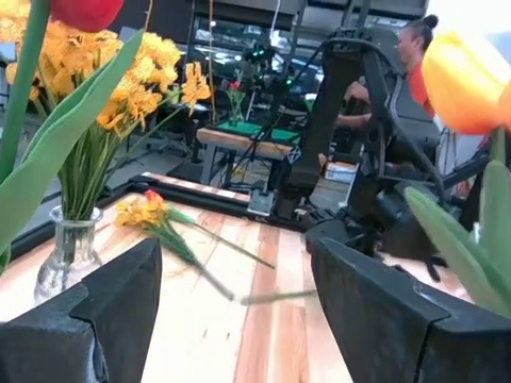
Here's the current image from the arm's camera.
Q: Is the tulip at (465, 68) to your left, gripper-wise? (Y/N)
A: N
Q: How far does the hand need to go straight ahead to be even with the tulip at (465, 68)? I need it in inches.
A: 2 in
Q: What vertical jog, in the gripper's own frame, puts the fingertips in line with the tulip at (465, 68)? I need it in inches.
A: up by 2 in
